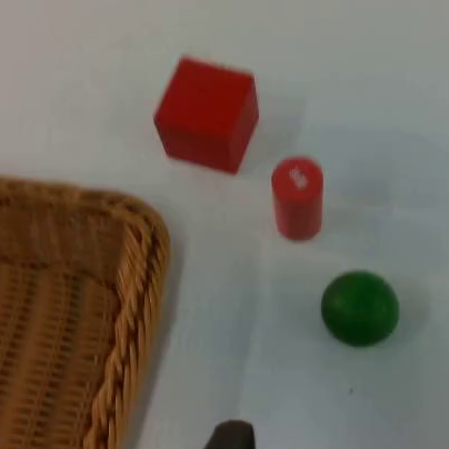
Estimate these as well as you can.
Prompt: Find the true width of the red cube. No need to be exact. Answer in a sentence.
Response: The red cube has a width of 65 millimetres.

Prompt: Depth to the green ball, please. No need to be exact. Answer in a sentence.
Response: The depth of the green ball is 368 millimetres.

